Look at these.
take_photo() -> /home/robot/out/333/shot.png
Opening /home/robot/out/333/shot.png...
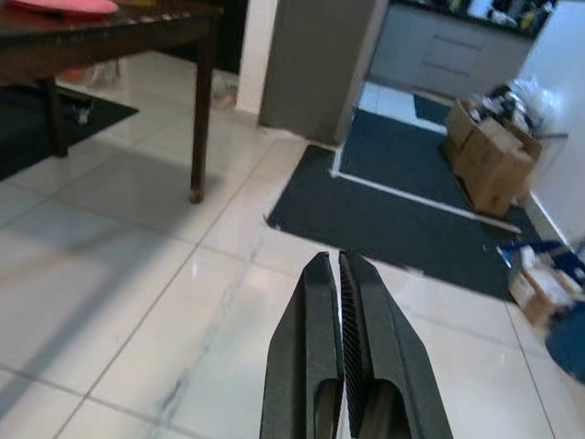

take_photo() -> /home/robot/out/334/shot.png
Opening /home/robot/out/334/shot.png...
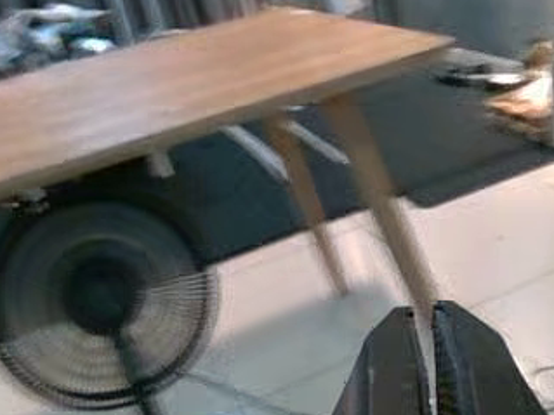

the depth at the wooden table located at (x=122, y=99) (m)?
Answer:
Approximately 0.918 m.
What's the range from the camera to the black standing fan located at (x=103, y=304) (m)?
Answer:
I'd estimate 0.987 m.
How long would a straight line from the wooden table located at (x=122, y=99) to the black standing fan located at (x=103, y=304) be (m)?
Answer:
Around 0.280 m, point to point.
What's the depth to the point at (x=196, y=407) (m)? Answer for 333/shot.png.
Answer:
Around 0.812 m.
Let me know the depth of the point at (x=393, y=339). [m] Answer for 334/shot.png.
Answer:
About 0.093 m from the camera.
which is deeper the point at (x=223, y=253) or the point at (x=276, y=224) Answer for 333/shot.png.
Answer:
the point at (x=276, y=224)
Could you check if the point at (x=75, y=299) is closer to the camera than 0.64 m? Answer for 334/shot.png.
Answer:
nope
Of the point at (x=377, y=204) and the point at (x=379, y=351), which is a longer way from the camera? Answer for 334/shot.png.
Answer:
The point at (x=377, y=204), it's more distant.
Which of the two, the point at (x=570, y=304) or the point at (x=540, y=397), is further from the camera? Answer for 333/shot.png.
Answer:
The point at (x=570, y=304), by depth.
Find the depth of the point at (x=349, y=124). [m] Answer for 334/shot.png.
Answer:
It's roughly 0.974 m from the lens.
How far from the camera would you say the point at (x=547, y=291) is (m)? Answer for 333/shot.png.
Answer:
Approximately 1.218 m.
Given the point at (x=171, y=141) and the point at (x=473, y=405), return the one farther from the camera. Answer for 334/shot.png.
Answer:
The point at (x=171, y=141).
